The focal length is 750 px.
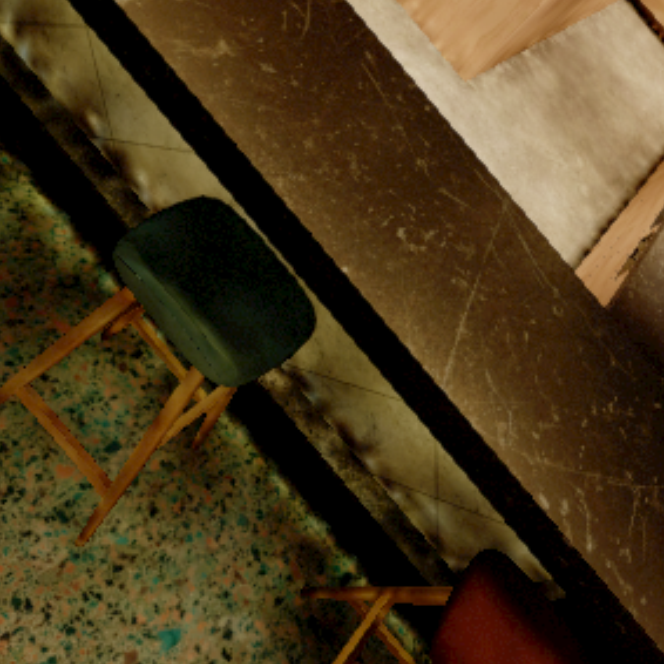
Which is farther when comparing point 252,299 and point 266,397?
point 266,397

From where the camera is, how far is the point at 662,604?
143 centimetres

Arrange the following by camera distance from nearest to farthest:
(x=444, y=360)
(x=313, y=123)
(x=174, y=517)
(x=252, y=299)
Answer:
(x=444, y=360) < (x=313, y=123) < (x=252, y=299) < (x=174, y=517)

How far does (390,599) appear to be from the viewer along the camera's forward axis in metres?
1.96

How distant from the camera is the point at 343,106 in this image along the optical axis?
1.59 m

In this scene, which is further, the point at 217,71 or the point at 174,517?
the point at 174,517

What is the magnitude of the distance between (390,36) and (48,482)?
3.00 m

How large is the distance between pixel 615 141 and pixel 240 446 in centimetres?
375

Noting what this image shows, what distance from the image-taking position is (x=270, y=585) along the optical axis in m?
2.35

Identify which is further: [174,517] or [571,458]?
[174,517]

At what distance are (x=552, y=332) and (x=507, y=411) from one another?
28 cm

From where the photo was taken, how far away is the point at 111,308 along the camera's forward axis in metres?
1.63

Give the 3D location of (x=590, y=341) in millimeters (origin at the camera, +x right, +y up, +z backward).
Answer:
(599, -18, -1686)

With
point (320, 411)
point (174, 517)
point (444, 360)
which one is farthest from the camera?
point (320, 411)

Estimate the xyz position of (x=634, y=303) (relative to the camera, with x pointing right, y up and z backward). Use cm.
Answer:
(110, 11, -263)

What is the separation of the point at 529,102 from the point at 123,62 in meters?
3.65

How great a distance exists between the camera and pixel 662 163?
4.93 metres

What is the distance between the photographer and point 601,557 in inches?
55.1

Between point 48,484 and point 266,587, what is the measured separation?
2.30 ft

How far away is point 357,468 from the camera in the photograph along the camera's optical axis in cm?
242

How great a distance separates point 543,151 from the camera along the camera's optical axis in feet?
14.4

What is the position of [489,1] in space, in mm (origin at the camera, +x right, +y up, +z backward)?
(869, 1815, -3937)

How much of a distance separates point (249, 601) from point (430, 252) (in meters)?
1.30
